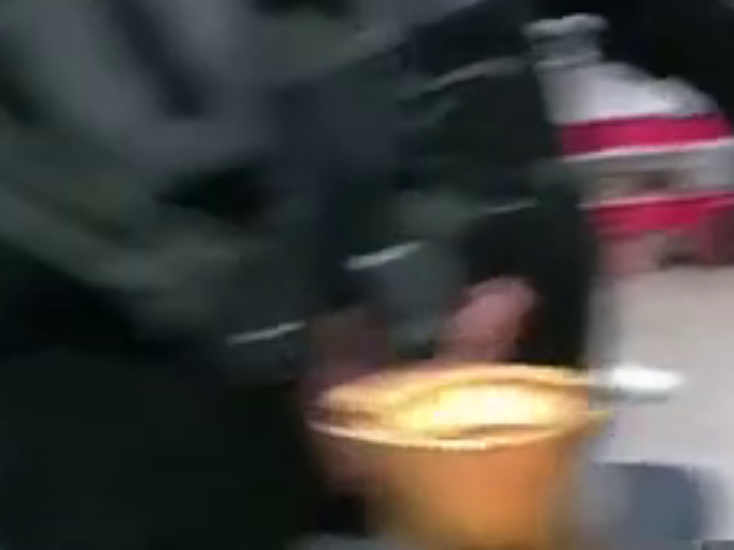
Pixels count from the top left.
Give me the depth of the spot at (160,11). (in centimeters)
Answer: About 50.8 cm.
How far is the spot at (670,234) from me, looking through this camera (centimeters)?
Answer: About 460.3 cm.
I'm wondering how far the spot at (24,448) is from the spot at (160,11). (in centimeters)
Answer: About 20.6 cm.
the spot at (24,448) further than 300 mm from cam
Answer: Yep.
